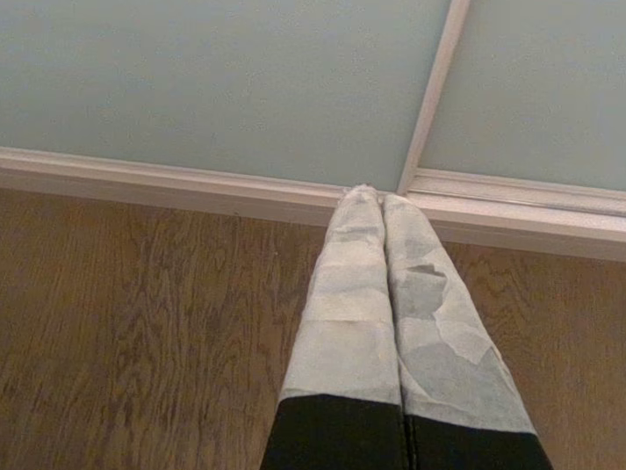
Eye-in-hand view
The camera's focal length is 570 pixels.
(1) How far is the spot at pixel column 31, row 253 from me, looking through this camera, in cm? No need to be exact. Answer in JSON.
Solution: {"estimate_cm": 73}
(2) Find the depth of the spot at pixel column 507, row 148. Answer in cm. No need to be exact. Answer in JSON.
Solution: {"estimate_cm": 58}
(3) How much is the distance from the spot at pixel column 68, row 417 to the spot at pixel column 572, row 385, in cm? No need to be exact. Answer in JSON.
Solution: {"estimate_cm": 60}
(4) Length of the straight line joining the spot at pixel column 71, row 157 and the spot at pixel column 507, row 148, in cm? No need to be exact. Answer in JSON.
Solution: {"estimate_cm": 52}
